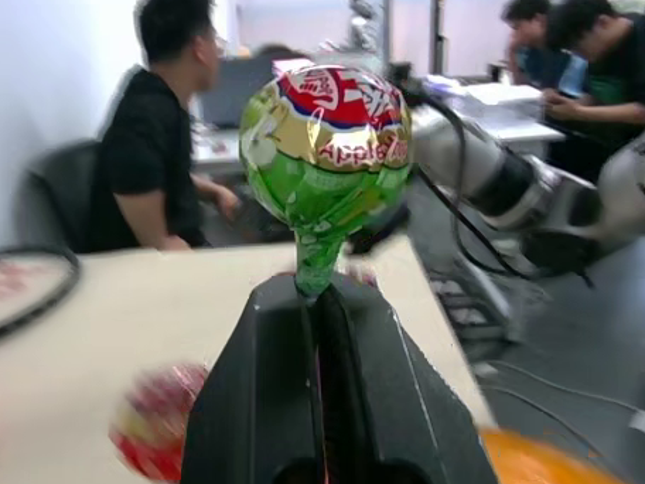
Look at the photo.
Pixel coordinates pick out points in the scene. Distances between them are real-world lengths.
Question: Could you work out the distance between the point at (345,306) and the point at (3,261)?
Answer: Approx. 905 mm.

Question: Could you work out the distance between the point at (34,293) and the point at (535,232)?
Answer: Approx. 626 mm.

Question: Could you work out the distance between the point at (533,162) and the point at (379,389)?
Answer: Approx. 434 mm.

